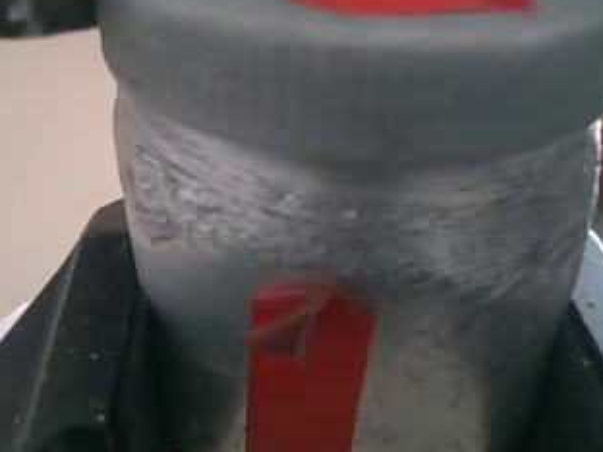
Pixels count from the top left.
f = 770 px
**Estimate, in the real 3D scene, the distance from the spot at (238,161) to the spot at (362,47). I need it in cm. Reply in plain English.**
Measured point to point, the spot at (238,161) and the spot at (362,47) are 1.2 cm apart.

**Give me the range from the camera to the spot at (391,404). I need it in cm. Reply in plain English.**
The camera is separated from the spot at (391,404) by 6.5 cm.

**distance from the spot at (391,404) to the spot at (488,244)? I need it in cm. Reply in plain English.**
The straight-line distance between the spot at (391,404) and the spot at (488,244) is 1.6 cm.

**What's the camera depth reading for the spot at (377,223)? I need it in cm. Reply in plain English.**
The spot at (377,223) appears at a camera distance of 5.6 cm.

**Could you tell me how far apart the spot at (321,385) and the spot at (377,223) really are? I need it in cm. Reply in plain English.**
Between the spot at (321,385) and the spot at (377,223), the distance is 1.5 cm.

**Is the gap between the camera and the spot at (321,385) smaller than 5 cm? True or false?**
False.

